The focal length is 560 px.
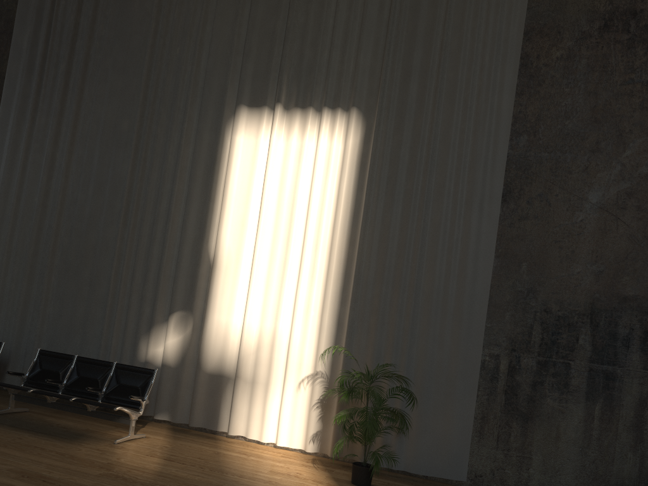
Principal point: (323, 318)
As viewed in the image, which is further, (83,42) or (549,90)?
(83,42)

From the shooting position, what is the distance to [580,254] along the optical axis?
6.34 meters

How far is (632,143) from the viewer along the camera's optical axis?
6.27 m

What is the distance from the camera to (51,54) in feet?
28.0

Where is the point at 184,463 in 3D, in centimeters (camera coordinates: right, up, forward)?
(-146, -152, 582)

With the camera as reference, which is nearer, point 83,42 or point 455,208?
point 455,208

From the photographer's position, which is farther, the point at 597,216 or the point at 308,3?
the point at 308,3

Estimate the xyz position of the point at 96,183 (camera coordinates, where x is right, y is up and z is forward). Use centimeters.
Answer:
(-332, 197, 811)

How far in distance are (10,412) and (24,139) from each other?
13.9 ft

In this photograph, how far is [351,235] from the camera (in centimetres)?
699

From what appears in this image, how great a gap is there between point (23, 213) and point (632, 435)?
28.7ft

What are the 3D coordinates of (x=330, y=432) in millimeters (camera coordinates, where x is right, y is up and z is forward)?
(74, -1415, 6883)

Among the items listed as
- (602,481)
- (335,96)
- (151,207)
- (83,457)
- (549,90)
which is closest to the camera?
(83,457)

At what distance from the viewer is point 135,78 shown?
8.05m

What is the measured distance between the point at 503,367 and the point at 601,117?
3.09 meters

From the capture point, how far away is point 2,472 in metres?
4.71

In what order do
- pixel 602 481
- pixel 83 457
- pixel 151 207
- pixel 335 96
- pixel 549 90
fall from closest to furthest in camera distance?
1. pixel 83 457
2. pixel 602 481
3. pixel 549 90
4. pixel 335 96
5. pixel 151 207

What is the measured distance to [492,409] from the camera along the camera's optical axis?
6502 millimetres

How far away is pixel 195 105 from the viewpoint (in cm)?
779

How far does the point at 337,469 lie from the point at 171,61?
6.05 m

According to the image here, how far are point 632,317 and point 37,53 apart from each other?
30.4 feet

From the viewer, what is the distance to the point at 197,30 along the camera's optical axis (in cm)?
784

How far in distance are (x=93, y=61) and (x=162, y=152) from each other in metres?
1.93
